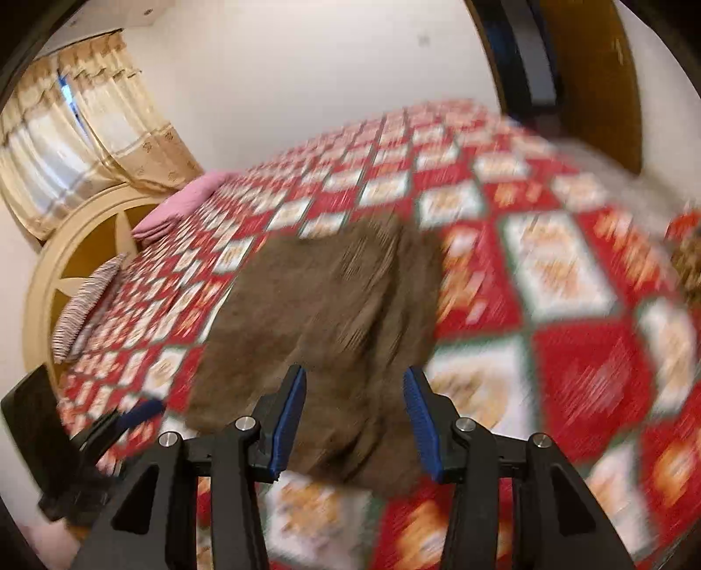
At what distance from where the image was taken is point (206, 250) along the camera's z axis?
0.575m

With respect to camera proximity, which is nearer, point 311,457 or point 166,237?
point 311,457

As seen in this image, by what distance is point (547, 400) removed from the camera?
123 mm

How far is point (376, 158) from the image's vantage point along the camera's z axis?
1.719 ft

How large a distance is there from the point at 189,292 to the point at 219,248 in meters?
0.122

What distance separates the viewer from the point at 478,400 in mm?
145

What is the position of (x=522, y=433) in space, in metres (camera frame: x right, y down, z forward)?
(0.097, 0.074, 0.119)

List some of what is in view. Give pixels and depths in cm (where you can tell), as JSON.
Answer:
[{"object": "curtain", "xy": [88, 131]}, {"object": "round headboard", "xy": [56, 263]}, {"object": "striped pillow", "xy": [88, 303]}, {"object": "quilt", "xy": [570, 284], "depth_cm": 16.3}, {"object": "pink pillow", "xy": [175, 210], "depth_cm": 108.9}]

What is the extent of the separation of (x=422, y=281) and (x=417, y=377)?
0.124 metres

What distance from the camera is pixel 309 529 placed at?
0.123m

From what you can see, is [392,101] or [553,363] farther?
[392,101]

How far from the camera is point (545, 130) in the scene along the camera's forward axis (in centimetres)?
172.8

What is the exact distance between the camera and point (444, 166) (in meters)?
0.376

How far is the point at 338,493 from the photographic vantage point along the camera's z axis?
0.136 meters

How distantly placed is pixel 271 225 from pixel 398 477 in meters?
0.451

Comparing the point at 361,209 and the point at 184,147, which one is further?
the point at 184,147

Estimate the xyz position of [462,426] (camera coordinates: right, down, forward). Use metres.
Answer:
(0.034, 0.038, 0.072)

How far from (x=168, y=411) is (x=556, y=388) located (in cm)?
37.8
